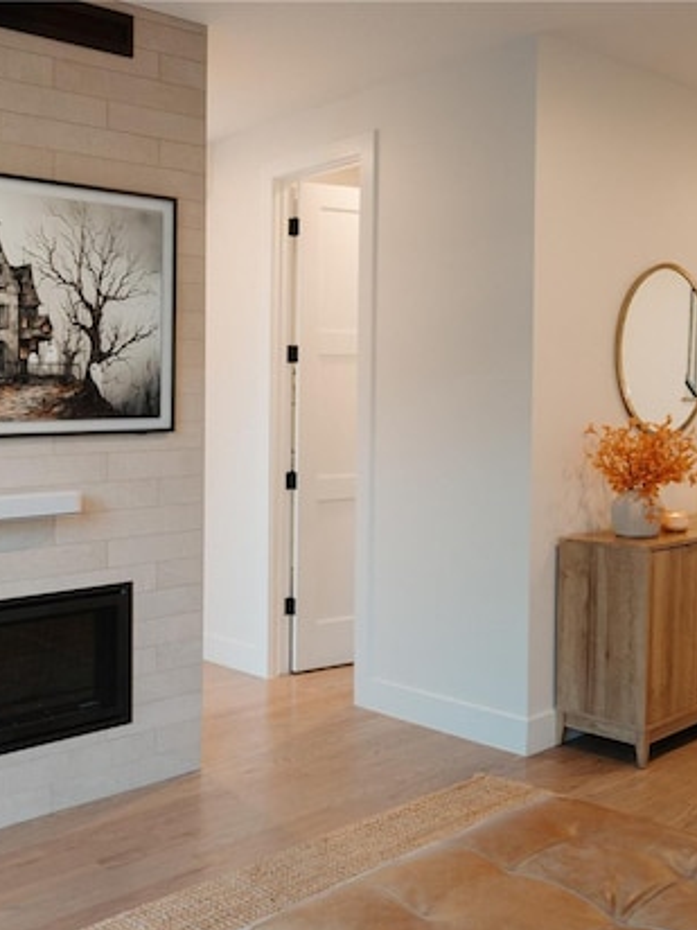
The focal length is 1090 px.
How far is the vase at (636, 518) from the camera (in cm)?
414.8
